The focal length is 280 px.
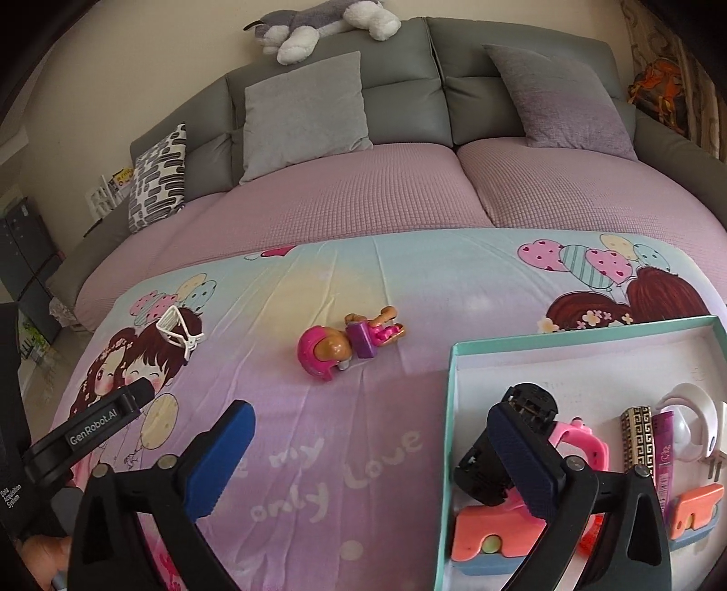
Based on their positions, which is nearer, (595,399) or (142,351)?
(595,399)

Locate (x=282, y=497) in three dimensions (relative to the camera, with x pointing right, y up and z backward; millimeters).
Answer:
(-58, -120, -156)

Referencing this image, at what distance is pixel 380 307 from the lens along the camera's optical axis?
0.810ft

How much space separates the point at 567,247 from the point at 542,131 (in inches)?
19.97

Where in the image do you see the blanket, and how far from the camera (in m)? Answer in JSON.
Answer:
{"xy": [364, 281], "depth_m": 0.275}

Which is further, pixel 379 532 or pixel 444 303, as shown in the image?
pixel 444 303

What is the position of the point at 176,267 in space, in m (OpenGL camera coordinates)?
(-0.400, 0.111, -0.474)

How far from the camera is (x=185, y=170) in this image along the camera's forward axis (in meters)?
0.830

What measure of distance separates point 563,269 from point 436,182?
0.301 meters

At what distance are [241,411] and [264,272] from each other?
0.266 meters

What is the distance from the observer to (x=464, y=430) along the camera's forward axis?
0.159 m

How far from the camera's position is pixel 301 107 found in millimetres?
602

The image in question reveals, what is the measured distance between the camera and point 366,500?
0.480ft

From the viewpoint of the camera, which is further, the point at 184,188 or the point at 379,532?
the point at 184,188

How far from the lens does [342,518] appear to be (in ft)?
0.463

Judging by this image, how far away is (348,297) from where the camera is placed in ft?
0.871

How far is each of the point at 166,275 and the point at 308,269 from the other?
335mm

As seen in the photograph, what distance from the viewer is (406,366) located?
0.204 metres
